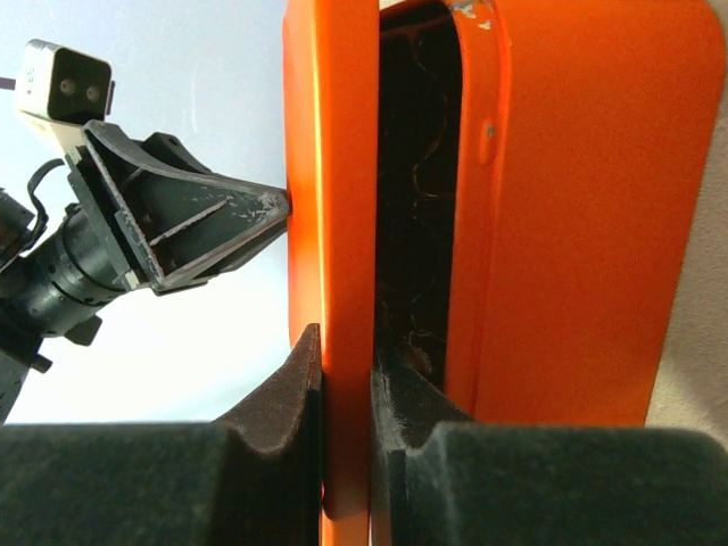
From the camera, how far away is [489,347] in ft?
0.348

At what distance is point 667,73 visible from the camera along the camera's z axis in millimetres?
97

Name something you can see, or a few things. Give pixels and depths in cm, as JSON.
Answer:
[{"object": "box lid", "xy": [330, 171], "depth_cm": 8.4}]

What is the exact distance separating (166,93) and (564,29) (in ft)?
1.677

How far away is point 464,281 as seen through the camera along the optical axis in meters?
0.100

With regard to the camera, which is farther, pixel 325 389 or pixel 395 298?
pixel 395 298

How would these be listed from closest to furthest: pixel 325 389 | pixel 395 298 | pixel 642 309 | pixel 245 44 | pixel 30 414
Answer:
pixel 325 389 < pixel 642 309 < pixel 395 298 < pixel 245 44 < pixel 30 414

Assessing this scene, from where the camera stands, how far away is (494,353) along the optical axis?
0.351 feet

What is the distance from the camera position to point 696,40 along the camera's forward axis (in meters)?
0.099

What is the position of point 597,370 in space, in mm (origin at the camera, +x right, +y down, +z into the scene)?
(56, 23, 118)

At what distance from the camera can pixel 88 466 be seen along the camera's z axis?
0.104 feet

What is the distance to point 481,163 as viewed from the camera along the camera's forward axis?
3.68 inches

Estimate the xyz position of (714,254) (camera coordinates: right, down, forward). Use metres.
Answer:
(0.079, -0.004, 0.112)

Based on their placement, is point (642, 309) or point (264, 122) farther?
point (264, 122)

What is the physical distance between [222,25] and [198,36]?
0.027 metres

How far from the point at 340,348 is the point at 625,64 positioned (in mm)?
77

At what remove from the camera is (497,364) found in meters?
0.108

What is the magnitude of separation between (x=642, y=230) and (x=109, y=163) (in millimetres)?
264
